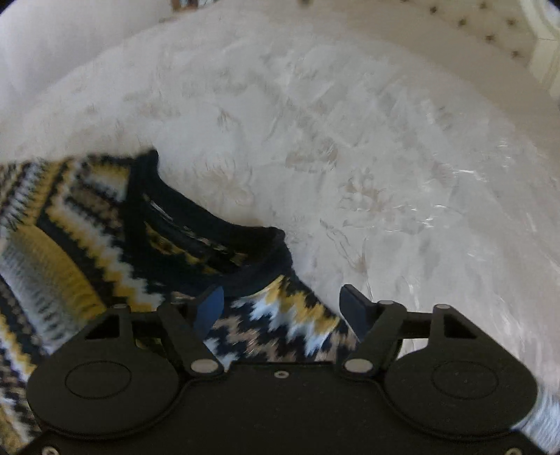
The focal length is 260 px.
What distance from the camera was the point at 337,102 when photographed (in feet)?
0.817

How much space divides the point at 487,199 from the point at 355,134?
14.1 cm

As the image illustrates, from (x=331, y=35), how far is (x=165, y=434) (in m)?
0.575

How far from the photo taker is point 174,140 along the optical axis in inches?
8.57

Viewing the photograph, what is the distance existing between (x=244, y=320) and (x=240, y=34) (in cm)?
51.6

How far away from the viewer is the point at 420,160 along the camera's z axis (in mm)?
204

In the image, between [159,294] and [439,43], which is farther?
[439,43]

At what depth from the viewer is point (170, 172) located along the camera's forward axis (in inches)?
7.71

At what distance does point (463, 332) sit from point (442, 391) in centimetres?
3.8

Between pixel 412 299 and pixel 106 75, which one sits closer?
pixel 412 299

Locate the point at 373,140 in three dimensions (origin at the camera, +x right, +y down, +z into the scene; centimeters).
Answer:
(8.3, -8.7, 21.6)

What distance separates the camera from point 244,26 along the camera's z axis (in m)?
0.430

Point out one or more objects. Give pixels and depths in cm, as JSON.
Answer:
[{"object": "cream bedspread", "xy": [368, 157], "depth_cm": 20.3}, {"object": "sweater", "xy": [70, 224], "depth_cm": 16.6}]

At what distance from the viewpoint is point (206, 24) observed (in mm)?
465

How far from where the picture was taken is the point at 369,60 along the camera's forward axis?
0.326 m

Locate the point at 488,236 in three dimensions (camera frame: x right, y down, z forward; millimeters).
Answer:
(169, 1, 162)

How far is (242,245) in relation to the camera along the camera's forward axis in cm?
16.3

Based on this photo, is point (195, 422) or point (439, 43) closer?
point (195, 422)
